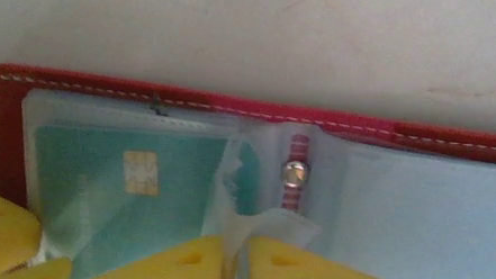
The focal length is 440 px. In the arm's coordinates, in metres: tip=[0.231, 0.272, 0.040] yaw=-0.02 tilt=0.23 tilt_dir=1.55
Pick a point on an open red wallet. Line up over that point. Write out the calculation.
Open red wallet: at (1, 133)
Going straight down, the gripper lands at: (236, 234)
Offset right in the image ≈ -0.061 m
Offset up in the image ≈ 0.020 m
Image right, in the arm's axes = (cos(yaw), sin(yaw)) = (cos(-0.02), sin(-0.02)) = (1.000, -0.020)
Image up, in the arm's axes = (-sin(yaw), cos(yaw)) = (0.020, 1.000)
Move = offset right × image right + offset up × image up = -0.061 × (1.000, -0.020) + 0.020 × (0.020, 1.000) = (-0.061, 0.021) m
New position = tip + move = (0.231, 0.272) + (-0.061, 0.021) = (0.170, 0.293) m
Length of the move = √((-0.061)² + 0.021²) = 0.065 m
Lined up already (within 0.02 m)? 0.065 ≥ 0.02, so no
